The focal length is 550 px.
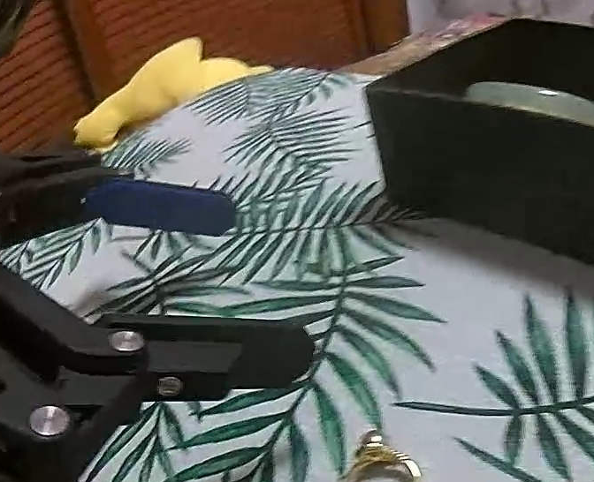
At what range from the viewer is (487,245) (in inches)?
7.91

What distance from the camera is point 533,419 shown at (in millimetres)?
135

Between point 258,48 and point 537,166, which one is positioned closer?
point 537,166

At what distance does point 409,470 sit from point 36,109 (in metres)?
0.987

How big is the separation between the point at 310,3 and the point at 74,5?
1.932 feet

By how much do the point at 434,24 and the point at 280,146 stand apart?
7.426 feet

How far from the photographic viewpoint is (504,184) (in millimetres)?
188

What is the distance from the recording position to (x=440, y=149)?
7.95 inches

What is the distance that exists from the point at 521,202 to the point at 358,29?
1.321 m

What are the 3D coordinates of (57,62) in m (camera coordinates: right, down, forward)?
(-0.456, -0.351, 0.911)

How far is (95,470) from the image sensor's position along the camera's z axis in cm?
17.0

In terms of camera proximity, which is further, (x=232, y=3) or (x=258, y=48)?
(x=258, y=48)

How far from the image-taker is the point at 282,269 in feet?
0.740

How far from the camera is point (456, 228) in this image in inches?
8.47

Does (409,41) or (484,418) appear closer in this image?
(484,418)

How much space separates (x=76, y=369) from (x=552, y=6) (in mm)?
2227

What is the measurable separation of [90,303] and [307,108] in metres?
0.197

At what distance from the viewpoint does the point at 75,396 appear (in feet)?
0.315

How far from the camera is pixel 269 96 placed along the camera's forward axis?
0.420 meters

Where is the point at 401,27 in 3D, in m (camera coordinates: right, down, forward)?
(0.408, -0.985, 2.320)

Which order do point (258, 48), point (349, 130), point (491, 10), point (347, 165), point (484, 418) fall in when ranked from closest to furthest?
1. point (484, 418)
2. point (347, 165)
3. point (349, 130)
4. point (258, 48)
5. point (491, 10)

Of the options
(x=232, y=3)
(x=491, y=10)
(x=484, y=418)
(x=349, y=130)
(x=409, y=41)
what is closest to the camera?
(x=484, y=418)

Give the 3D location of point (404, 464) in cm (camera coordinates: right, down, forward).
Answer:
(2.8, 6.0, 13.5)
